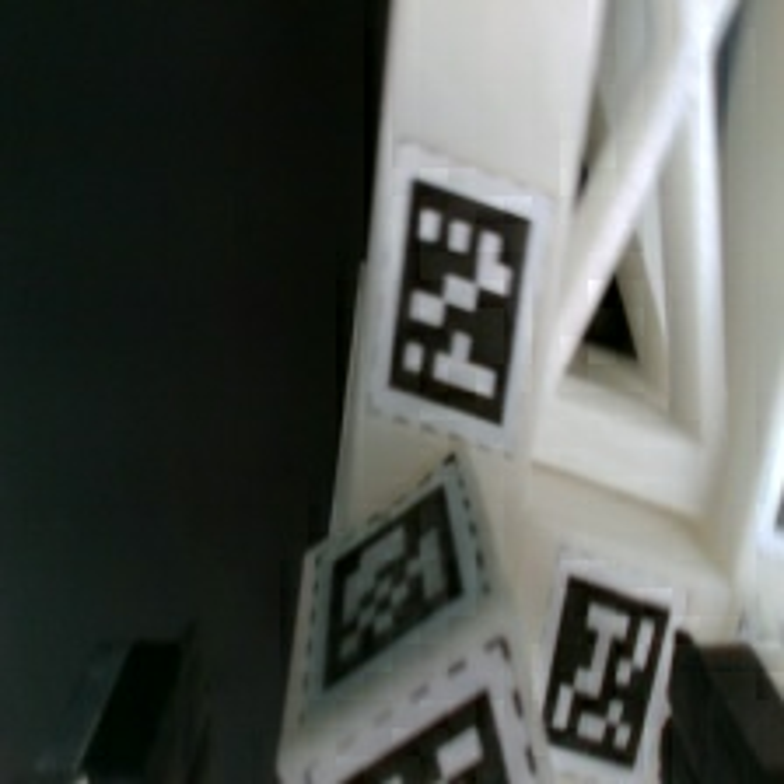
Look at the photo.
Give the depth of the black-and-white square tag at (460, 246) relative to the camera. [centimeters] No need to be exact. 9cm
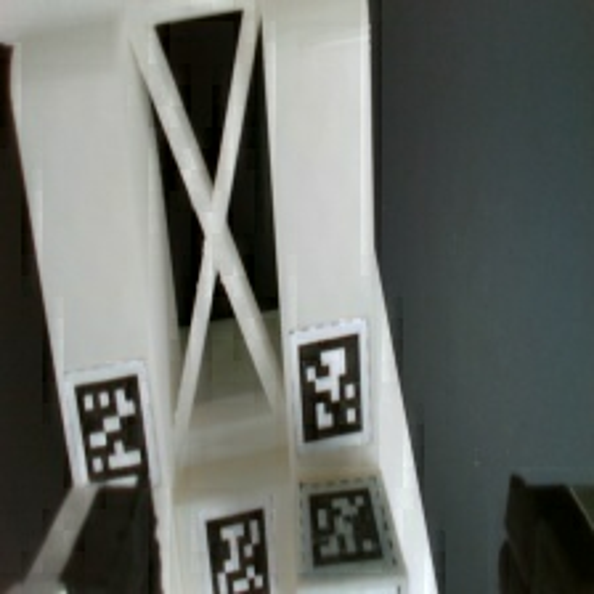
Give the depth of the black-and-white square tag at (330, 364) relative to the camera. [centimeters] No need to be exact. 13cm
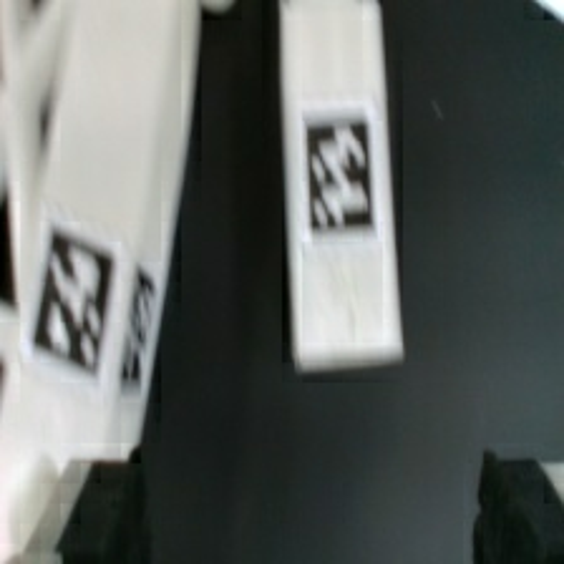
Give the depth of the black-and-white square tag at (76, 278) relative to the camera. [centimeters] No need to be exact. 11cm
